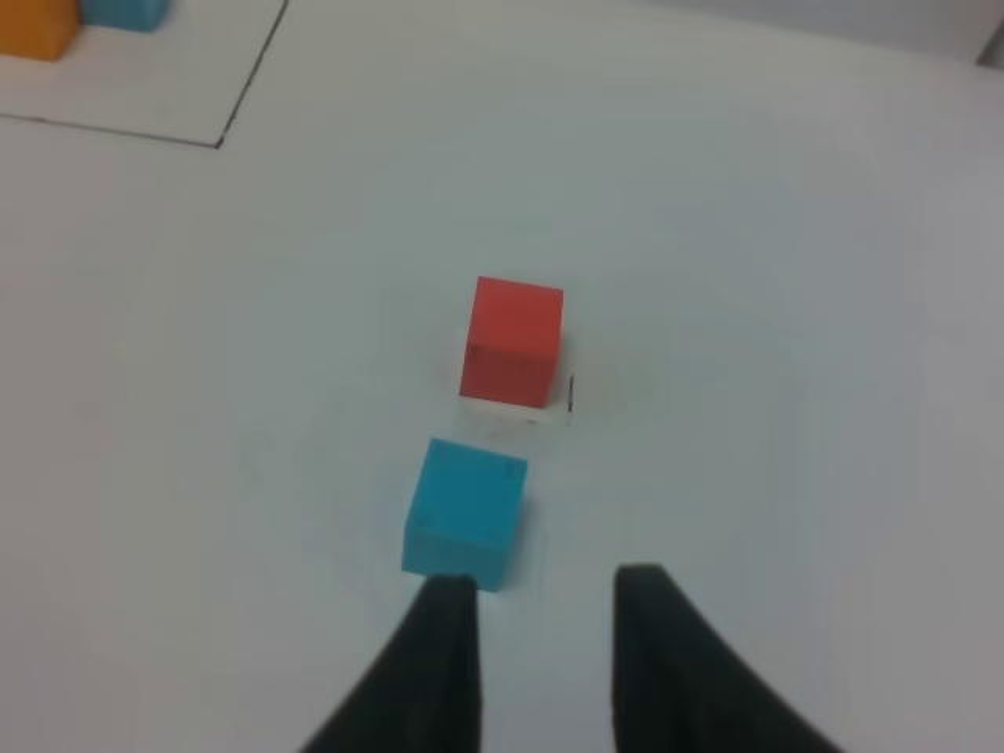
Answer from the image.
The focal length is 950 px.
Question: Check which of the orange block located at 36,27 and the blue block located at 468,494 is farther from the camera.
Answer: The orange block sits farther back.

